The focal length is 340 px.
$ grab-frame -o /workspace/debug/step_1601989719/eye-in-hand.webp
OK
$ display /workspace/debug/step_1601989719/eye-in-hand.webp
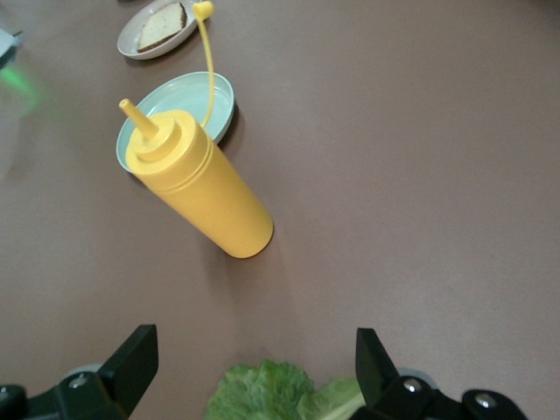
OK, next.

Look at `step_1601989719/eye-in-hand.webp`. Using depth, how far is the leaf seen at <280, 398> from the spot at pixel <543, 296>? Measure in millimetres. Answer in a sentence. The straight-line distance between the leaf seen at <280, 398> and the spot at pixel <543, 296> is 225 mm.
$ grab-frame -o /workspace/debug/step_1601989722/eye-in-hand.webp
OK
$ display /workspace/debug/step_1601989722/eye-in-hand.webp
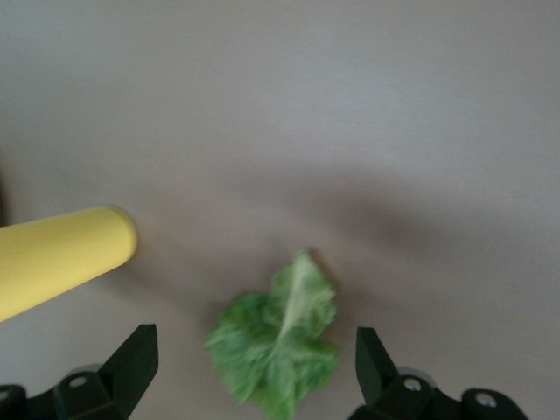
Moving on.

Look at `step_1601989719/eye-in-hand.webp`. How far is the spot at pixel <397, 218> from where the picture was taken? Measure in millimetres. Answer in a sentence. The distance from the camera to the spot at pixel <397, 218> is 333 mm.
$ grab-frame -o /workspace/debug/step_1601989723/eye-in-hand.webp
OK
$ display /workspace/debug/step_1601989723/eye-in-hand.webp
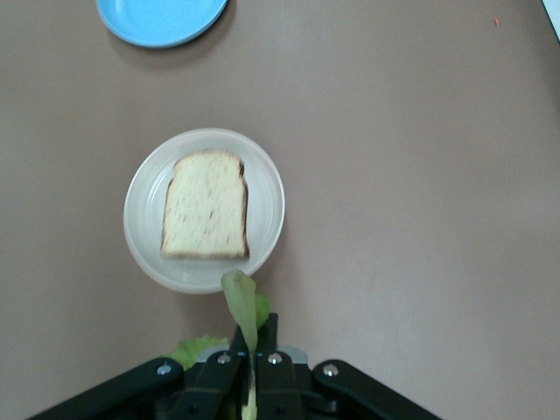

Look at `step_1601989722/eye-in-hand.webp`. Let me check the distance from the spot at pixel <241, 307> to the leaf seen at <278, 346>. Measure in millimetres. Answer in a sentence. The leaf seen at <278, 346> lies at a distance from the spot at pixel <241, 307> of about 48 mm.
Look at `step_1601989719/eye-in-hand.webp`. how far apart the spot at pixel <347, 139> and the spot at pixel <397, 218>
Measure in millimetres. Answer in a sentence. The distance from the spot at pixel <347, 139> to the spot at pixel <397, 218> is 120 mm.
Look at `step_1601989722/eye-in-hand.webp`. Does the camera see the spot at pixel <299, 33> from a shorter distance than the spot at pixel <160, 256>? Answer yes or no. yes
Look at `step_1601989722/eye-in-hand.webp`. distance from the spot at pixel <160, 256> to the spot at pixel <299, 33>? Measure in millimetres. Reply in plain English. Straight-line distance, the spot at pixel <160, 256> to the spot at pixel <299, 33>: 236 mm.
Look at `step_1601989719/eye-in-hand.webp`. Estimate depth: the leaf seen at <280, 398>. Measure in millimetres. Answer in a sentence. The leaf seen at <280, 398> lies at roughly 279 mm from the camera.
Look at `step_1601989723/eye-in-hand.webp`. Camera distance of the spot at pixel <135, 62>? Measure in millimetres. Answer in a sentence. The estimated depth of the spot at pixel <135, 62> from the camera is 483 mm.
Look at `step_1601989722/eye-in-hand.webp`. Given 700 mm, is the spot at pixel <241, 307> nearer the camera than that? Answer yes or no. yes
